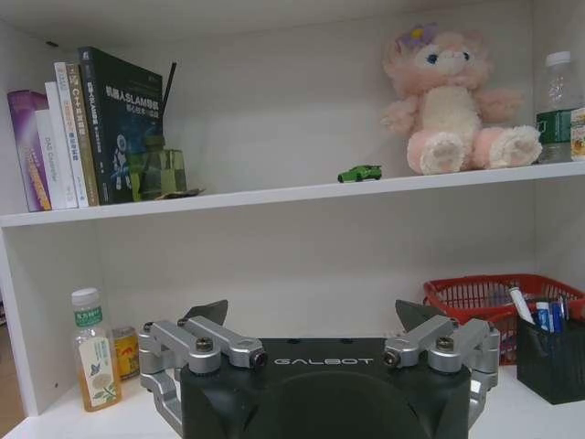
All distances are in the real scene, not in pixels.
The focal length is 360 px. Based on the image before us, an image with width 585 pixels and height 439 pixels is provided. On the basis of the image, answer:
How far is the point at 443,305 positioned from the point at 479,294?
0.190 m

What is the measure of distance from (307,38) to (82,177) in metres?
0.506

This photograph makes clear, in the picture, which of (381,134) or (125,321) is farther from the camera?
(125,321)

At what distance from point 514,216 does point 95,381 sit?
865 millimetres

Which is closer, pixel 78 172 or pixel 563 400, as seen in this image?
pixel 563 400

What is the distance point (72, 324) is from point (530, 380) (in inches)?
32.72

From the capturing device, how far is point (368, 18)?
71.9cm

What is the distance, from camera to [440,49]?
2.015 ft

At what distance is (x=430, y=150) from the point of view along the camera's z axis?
53.1 centimetres

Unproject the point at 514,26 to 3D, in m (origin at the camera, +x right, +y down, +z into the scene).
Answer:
(0.436, -0.394, 0.705)

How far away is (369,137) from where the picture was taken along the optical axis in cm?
75.0

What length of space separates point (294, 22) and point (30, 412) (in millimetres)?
857

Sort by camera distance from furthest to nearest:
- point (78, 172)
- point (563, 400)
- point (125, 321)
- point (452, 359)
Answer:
point (125, 321) → point (78, 172) → point (563, 400) → point (452, 359)

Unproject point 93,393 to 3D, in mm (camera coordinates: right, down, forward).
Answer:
(-339, 286, 602)

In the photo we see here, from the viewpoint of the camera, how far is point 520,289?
0.754m

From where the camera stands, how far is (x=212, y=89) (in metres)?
0.757

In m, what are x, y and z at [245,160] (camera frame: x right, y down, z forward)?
(-0.105, -0.138, 0.772)

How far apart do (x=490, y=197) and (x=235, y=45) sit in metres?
0.622

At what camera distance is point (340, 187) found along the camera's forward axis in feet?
1.739

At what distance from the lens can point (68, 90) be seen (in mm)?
588

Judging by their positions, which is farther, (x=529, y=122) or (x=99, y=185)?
(x=529, y=122)

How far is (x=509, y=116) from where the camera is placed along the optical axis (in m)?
0.619

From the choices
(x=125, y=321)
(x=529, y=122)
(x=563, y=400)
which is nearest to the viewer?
(x=563, y=400)
